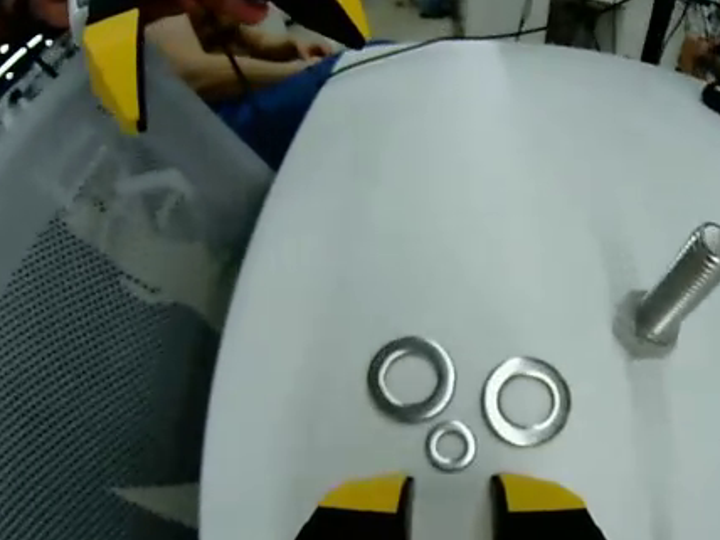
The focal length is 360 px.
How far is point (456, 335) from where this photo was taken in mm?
144

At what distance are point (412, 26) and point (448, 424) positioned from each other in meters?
3.512

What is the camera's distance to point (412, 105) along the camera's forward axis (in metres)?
0.264

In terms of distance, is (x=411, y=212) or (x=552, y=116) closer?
(x=411, y=212)

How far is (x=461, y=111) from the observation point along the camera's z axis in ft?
0.810

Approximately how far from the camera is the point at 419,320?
0.152m

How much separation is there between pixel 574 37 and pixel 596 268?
2.405 metres

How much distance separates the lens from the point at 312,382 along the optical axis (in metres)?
0.147

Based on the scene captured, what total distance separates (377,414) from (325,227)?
108 millimetres

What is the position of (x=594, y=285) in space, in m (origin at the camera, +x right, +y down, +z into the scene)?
(0.109, 0.004, 0.141)

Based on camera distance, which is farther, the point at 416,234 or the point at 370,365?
the point at 416,234

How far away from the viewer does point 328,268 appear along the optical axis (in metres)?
0.181

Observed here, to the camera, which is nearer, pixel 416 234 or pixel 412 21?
pixel 416 234

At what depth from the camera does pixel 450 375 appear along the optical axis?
5.24 inches

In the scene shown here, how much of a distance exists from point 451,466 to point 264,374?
9.1 cm

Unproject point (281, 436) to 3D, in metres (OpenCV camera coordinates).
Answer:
(-0.036, 0.068, 0.136)

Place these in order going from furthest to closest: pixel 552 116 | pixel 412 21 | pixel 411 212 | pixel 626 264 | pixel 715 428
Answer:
pixel 412 21, pixel 552 116, pixel 411 212, pixel 626 264, pixel 715 428

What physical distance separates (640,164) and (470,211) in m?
0.137

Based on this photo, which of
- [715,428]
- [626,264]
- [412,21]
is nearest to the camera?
[715,428]

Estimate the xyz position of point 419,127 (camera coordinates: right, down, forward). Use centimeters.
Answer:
(3.9, -10.5, 24.2)

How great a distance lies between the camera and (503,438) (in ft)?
0.371

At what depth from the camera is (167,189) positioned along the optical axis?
0.641 feet

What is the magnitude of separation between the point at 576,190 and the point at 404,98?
0.163 meters
